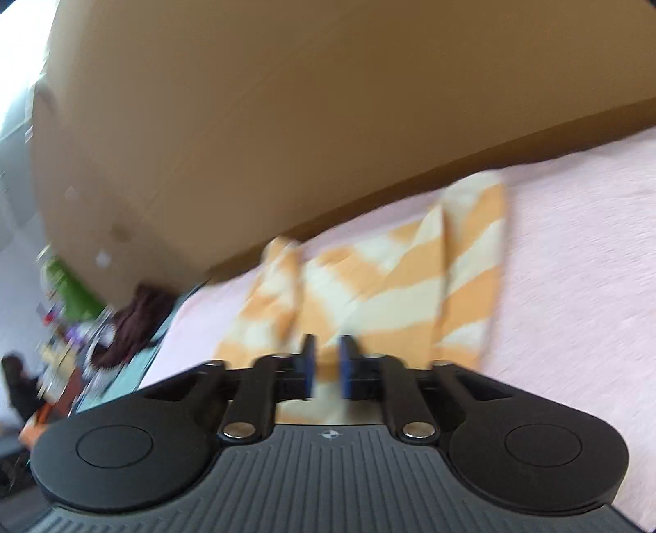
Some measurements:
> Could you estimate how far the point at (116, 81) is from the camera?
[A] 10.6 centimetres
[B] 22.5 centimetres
B
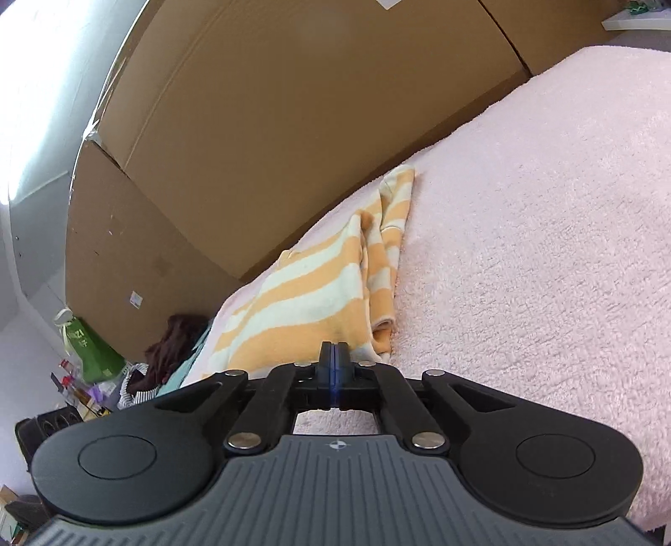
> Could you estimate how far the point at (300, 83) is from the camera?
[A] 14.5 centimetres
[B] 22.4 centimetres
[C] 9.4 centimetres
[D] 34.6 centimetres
D
